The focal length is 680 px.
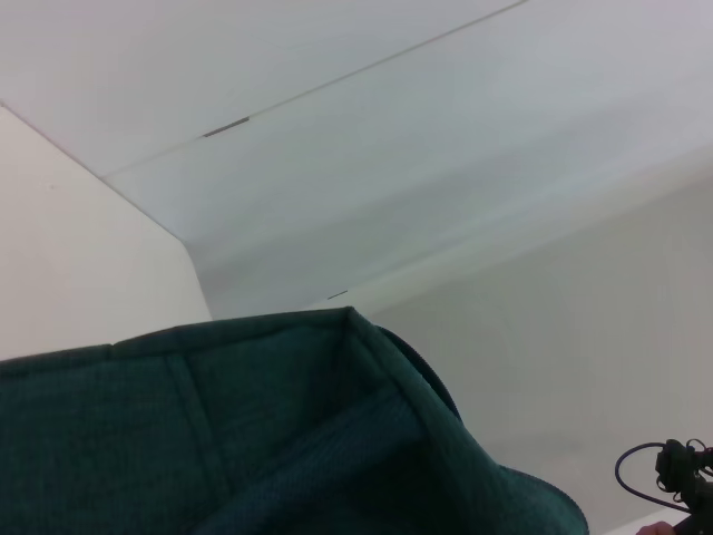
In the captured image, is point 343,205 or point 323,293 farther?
point 323,293

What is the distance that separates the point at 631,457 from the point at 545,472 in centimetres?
18.5

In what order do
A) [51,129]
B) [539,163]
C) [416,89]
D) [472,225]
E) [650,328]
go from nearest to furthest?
[51,129]
[416,89]
[539,163]
[472,225]
[650,328]

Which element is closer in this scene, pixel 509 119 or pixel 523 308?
pixel 509 119

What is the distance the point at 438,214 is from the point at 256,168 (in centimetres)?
40.0

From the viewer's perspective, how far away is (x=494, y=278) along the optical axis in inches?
59.06

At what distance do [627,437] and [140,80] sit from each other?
52.00 inches

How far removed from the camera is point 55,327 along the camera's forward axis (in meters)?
0.42

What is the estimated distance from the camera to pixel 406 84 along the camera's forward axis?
0.62m

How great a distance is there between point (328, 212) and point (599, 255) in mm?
871

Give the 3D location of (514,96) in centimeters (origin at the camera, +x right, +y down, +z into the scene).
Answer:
(17.3, -18.4, 72.0)

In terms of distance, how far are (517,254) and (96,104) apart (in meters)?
1.12

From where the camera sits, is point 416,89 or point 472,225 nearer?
point 416,89

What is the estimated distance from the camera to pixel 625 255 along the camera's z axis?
1.49m

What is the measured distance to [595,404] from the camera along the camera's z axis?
4.827ft

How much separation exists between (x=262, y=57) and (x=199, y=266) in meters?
0.41

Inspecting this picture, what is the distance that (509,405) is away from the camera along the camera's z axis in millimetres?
1476

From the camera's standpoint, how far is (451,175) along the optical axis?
2.854 feet

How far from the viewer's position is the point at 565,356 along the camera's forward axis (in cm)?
148.1

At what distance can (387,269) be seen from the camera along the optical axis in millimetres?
1182

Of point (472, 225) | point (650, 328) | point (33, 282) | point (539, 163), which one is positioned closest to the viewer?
point (33, 282)

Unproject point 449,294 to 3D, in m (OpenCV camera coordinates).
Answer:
(0.221, 0.053, 1.501)

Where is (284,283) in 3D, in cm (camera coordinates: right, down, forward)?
(-10.1, 2.0, 105.4)
